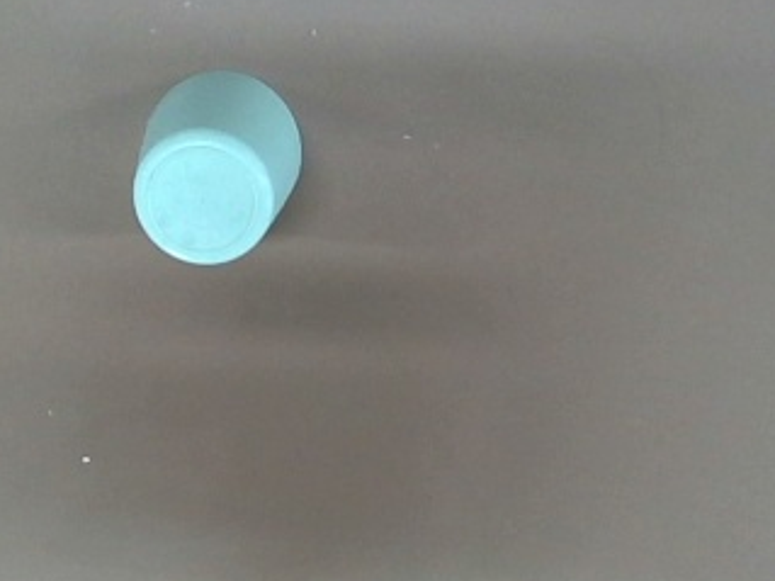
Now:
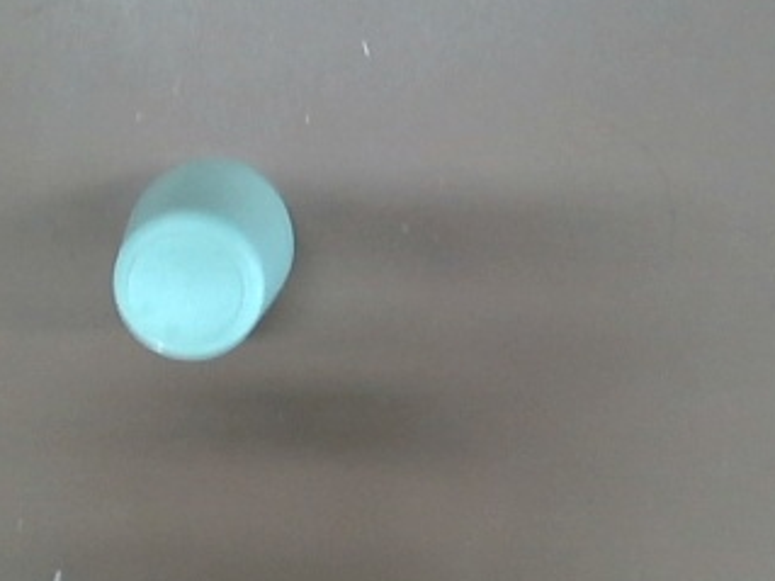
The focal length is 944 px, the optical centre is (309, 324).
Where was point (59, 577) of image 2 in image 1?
[87, 460]
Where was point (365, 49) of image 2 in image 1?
out of view
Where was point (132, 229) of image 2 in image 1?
[149, 145]
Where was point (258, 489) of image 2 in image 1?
[270, 379]
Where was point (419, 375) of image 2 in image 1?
[419, 274]
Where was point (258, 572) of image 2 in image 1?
[271, 453]
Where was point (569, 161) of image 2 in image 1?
[565, 72]
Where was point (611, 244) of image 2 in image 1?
[603, 151]
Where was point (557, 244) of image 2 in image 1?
[552, 151]
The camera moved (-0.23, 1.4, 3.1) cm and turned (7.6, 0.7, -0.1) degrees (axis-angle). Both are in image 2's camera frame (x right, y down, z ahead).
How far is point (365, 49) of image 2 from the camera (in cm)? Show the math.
Match in image 1: out of view, so can't triangulate
Depth ~ 40.4 cm
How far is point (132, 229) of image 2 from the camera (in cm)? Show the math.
Match in image 1: (149, 145)
Lens distortion: small
Corrected for the turn = (149, 145) rotated by (-7.6, -0.7, 0.1) degrees = (140, 272)
Shift in y = 272 - 229 = 43 px
Pixels from centre = 272 - 324 = -52 px
Depth = (focal length * move down - pixels from centre * move ahead) / shift = (944 * 1.4 - (-52) * 3.1) / 43 = (1321.6 - (-161.2)) / 43 = 1482.8 / 43 = 34.5 cm
